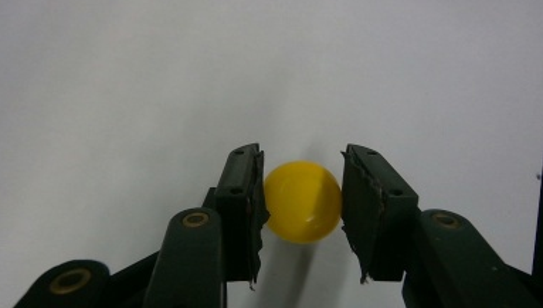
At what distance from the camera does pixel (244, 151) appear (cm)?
9.8 cm.
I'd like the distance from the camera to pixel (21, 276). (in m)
0.128 m.
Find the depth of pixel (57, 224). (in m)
0.134 m.
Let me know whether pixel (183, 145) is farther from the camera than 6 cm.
Yes.
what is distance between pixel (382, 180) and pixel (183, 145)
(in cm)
9.8 cm.
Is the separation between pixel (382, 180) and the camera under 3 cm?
No.
